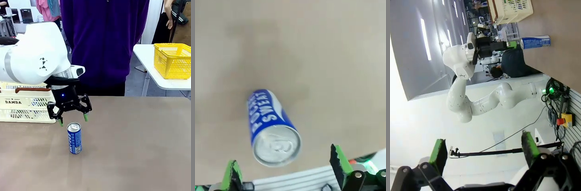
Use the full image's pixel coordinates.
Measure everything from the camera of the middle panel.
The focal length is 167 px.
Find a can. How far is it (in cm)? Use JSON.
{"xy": [271, 130], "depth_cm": 16.0}
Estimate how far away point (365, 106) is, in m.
0.35
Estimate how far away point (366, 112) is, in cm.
36.3
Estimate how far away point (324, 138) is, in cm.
35.4
